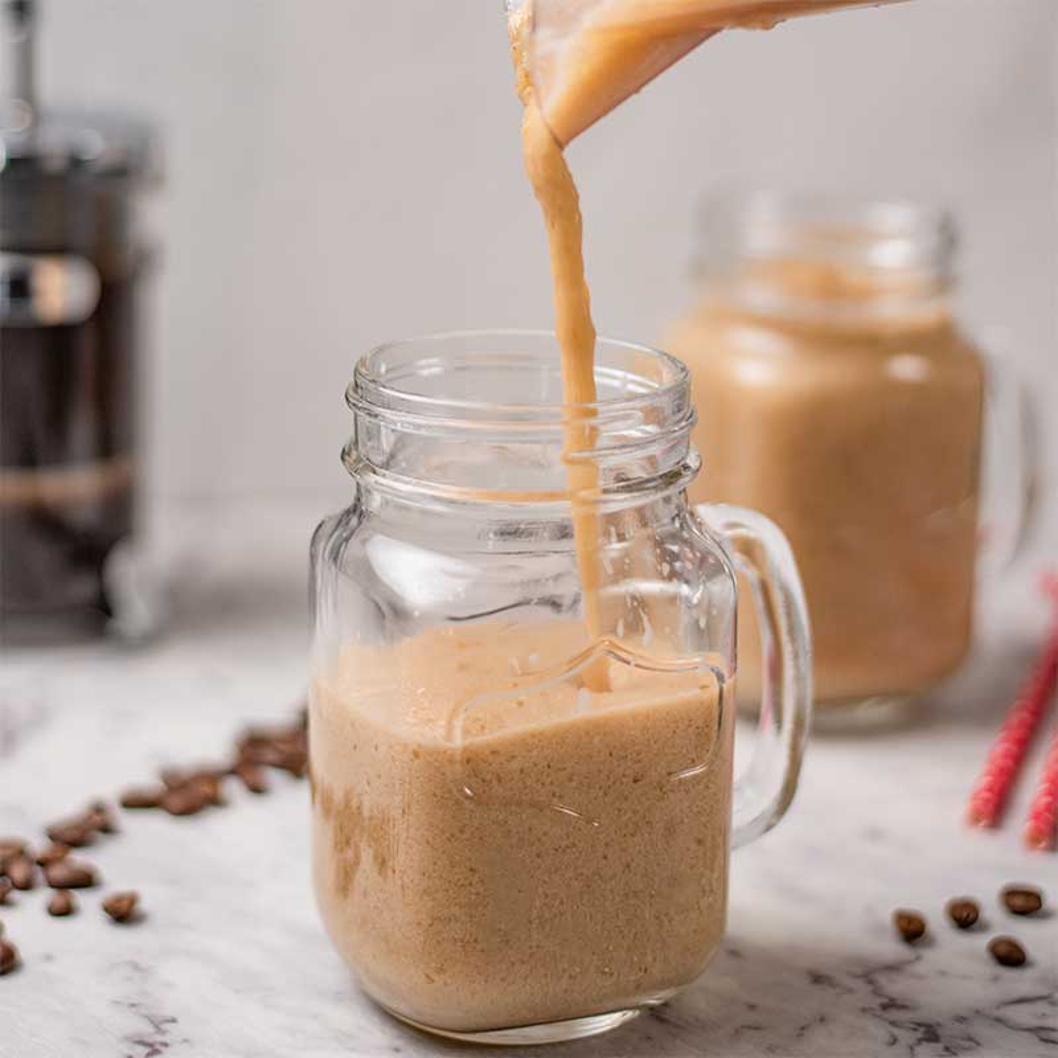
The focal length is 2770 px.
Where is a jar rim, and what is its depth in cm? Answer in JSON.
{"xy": [517, 417], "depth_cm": 51.5}
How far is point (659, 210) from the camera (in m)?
0.858
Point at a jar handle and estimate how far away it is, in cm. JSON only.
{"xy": [776, 668], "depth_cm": 56.4}
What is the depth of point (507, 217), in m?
0.851
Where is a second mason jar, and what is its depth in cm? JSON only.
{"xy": [844, 426], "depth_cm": 67.0}
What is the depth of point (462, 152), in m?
0.841
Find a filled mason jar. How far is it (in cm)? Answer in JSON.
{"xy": [527, 713], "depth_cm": 51.4}
